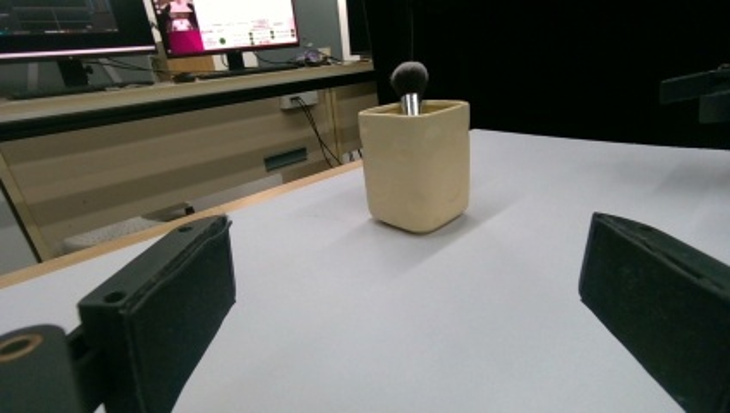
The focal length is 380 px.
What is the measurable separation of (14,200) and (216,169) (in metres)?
0.596

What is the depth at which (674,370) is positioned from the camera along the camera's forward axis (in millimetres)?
69

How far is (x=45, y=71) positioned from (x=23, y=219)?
2.703 ft

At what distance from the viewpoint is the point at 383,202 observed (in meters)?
0.351

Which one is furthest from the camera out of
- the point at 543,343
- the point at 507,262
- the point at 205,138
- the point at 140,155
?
the point at 205,138

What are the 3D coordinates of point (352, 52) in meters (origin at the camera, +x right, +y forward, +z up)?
(-0.091, 2.464, 1.013)

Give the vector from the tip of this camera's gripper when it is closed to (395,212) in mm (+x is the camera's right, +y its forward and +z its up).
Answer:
(17, 231, 1)

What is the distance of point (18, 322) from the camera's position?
0.275 m

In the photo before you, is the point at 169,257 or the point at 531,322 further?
the point at 531,322

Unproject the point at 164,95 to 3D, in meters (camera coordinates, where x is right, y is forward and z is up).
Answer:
(-0.609, 1.123, 0.334)

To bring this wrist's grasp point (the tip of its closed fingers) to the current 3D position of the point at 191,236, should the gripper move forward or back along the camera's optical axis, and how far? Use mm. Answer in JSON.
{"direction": "back", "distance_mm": 32}

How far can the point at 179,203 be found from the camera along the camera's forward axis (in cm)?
146.6

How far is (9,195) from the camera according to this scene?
1080 mm

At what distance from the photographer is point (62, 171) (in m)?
1.149

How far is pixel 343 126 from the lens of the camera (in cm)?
179.3

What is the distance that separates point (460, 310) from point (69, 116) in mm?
1045

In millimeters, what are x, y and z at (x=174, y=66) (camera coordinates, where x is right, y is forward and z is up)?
(-928, 1804, 678)

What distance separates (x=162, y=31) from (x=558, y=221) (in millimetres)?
1743

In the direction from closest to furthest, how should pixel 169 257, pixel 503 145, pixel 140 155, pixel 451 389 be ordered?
pixel 169 257 < pixel 451 389 < pixel 503 145 < pixel 140 155

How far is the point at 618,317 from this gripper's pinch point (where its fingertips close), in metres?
0.059

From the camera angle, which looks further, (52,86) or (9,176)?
(52,86)

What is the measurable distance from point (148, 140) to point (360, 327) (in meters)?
1.320

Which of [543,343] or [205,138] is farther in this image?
[205,138]

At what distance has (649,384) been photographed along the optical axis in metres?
0.178

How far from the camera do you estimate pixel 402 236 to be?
0.345 meters

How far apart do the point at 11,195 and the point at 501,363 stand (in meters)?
1.421

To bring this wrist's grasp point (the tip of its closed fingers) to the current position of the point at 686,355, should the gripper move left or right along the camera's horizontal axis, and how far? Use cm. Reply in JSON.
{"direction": "right", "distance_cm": 4.8}
